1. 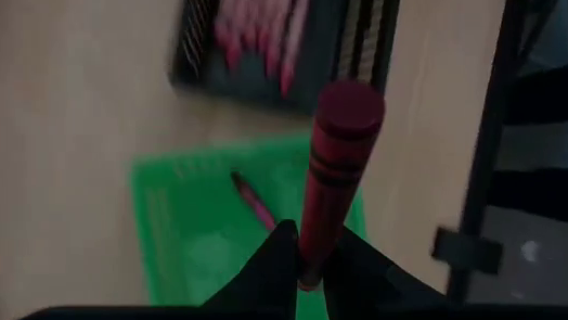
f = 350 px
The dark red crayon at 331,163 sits 53 mm from the camera.
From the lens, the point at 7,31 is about 198 mm away.
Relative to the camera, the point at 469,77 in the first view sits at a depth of 271 mm.
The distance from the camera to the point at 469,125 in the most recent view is 272 mm.
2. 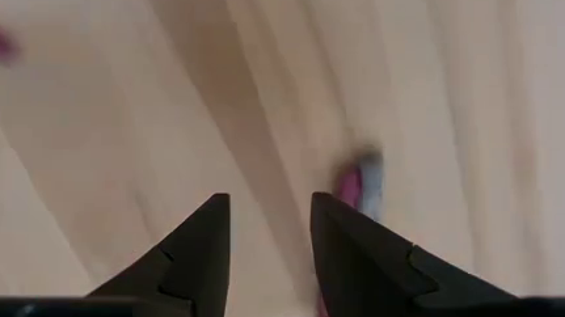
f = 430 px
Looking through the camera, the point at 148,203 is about 163 mm away.
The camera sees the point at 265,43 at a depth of 144 mm.
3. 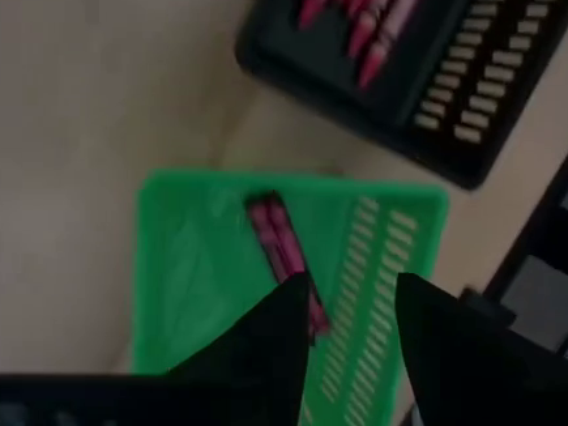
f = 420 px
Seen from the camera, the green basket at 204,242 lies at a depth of 194 mm.
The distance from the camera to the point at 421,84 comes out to 198 mm.
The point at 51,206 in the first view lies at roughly 203 mm from the camera.
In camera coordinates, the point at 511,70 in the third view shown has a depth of 166 mm.
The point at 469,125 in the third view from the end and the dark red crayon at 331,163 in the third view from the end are 258 mm apart.
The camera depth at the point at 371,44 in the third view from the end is 207 mm.
